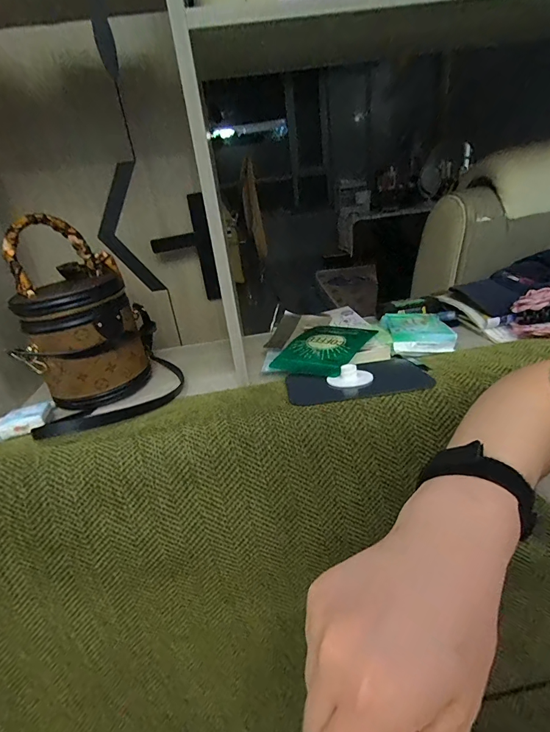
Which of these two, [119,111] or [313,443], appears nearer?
[313,443]

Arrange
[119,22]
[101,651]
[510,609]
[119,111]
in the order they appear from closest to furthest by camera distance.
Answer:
[101,651] < [510,609] < [119,22] < [119,111]

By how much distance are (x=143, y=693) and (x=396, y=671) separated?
1.539ft

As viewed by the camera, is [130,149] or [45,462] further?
[130,149]

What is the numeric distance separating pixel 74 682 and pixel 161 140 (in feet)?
2.75

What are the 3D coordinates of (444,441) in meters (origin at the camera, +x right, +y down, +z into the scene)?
(0.190, 0.084, 0.425)

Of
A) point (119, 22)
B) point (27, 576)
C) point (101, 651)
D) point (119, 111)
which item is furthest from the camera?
point (119, 111)

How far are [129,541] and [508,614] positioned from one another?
515 millimetres

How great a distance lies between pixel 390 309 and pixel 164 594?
594 millimetres

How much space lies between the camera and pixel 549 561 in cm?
48.8

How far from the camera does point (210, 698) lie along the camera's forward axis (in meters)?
0.49

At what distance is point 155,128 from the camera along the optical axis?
68.9 centimetres

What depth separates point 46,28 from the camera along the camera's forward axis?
1.995 feet

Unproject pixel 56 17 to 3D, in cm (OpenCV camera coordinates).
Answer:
(-35.4, -56.4, 61.3)

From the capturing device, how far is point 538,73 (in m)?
0.70

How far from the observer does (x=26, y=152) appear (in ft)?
2.27

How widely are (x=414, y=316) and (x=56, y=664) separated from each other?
0.70m

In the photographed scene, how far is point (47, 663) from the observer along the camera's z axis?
448 millimetres

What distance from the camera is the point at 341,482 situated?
0.42 m

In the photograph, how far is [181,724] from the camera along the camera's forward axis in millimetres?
491

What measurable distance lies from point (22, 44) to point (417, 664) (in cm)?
92.6

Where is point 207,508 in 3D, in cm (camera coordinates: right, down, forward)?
(-7.4, 15.4, 41.0)

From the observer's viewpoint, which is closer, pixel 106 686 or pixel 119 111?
pixel 106 686
